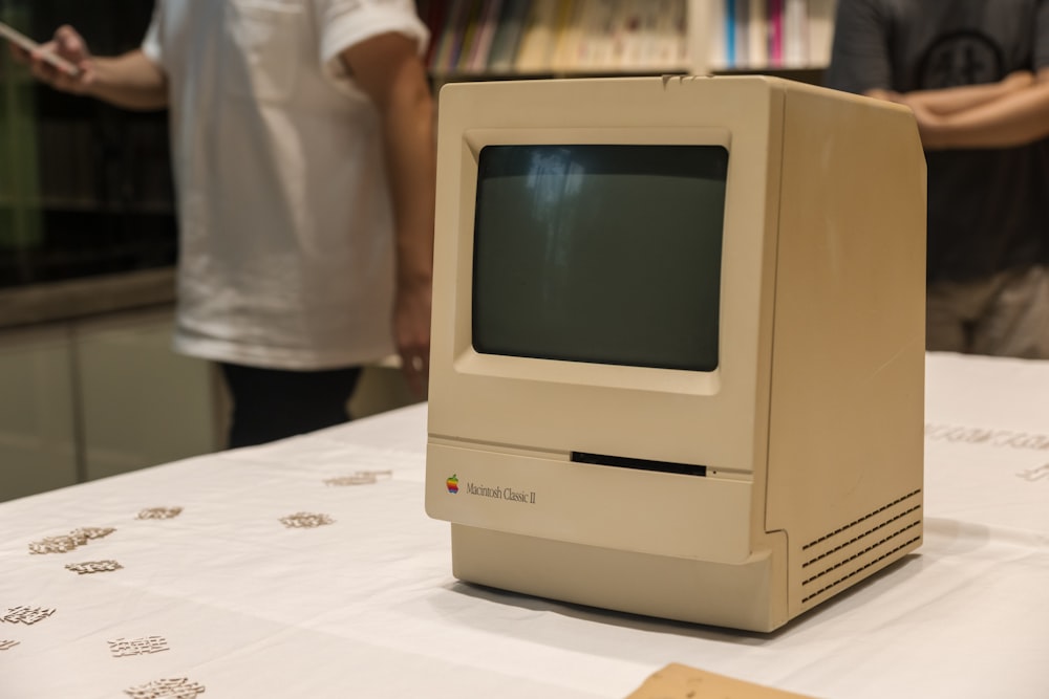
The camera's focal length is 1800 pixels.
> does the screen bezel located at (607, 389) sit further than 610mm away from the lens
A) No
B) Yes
B
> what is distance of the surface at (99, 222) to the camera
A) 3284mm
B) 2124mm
A
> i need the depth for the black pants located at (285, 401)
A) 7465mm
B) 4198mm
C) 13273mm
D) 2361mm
D
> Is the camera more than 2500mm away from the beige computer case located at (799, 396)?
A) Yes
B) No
B
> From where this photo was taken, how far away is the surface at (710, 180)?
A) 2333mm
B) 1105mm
B
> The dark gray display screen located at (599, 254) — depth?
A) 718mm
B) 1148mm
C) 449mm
B
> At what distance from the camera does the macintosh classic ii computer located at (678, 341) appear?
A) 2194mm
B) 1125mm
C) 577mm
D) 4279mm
B
